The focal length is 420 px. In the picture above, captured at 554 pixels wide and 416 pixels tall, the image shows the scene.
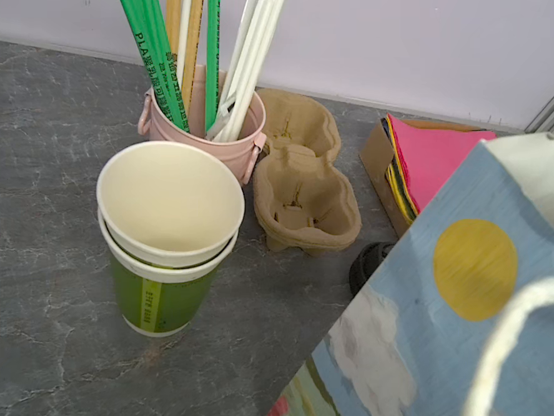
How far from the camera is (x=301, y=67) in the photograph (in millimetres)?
642

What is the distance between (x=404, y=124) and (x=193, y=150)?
33.2 centimetres

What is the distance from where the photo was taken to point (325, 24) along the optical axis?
23.84 inches

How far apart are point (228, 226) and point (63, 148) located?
0.243m

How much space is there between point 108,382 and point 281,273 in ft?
0.585

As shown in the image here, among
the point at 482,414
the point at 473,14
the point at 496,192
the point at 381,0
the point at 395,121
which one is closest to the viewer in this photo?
the point at 482,414

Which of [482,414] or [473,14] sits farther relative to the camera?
[473,14]

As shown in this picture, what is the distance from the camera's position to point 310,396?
0.244m

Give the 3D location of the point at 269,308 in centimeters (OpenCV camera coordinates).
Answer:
(-0.6, 8.7, 38.2)

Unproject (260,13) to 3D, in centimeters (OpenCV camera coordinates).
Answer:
(-1.2, -14.7, 35.9)

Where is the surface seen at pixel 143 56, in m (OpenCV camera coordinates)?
(-0.097, -0.102, 0.323)

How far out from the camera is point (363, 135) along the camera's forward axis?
0.611 meters

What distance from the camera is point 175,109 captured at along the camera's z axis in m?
0.363

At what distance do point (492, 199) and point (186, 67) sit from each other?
291mm

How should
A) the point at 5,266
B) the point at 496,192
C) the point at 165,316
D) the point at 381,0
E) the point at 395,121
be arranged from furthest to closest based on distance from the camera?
the point at 381,0, the point at 395,121, the point at 5,266, the point at 165,316, the point at 496,192

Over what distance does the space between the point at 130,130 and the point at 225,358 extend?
26.1cm

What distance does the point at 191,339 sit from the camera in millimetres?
342

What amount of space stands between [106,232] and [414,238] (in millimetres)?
177

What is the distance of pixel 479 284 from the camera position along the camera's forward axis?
0.457 feet

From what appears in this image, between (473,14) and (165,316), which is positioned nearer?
(165,316)

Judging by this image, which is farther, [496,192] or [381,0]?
[381,0]

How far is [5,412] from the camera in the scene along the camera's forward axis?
27.3cm

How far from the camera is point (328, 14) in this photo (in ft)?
1.960
